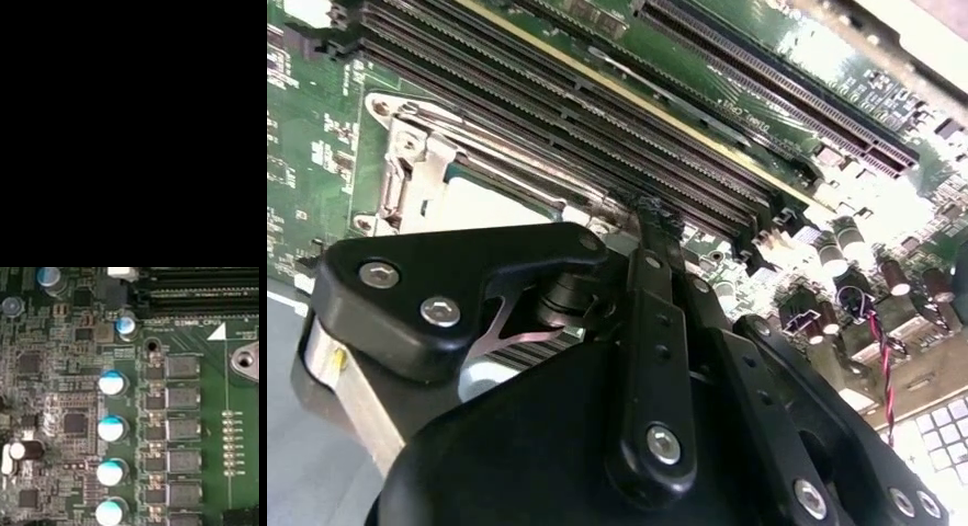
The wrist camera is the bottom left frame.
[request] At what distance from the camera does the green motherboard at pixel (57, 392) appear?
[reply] Roughly 0.18 meters
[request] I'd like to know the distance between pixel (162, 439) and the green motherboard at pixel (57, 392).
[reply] Roughly 0.04 meters
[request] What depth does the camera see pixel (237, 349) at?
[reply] Roughly 0.17 meters
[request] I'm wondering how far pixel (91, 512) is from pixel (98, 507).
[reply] Roughly 0.01 meters
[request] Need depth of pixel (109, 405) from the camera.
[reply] Roughly 0.18 meters
